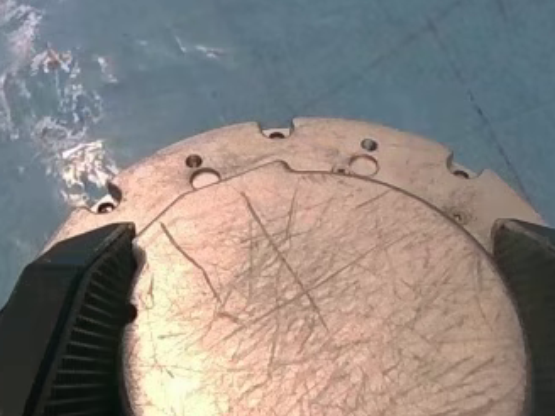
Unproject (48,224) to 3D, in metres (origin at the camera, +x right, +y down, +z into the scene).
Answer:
(-0.053, 0.004, 0.154)

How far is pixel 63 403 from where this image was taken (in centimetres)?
7.1

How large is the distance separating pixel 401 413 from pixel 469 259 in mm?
26

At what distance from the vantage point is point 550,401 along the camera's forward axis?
0.09 m

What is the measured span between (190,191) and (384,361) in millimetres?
42

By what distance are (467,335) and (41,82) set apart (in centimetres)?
13.5

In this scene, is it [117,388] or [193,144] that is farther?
[193,144]

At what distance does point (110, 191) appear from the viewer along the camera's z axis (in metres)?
0.11

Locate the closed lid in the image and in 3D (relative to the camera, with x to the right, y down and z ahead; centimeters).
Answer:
[324,339], at (0.6, 1.7, 9.0)

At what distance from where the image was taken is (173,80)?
0.18 meters

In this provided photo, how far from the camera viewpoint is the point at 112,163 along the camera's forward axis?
164mm

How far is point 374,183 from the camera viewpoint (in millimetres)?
107

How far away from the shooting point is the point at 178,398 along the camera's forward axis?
0.09 meters

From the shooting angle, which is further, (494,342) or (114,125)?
(114,125)

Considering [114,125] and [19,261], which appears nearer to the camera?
[19,261]

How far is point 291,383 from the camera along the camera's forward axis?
86 millimetres

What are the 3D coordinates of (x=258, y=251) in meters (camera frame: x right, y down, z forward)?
(-0.003, 0.006, 0.099)
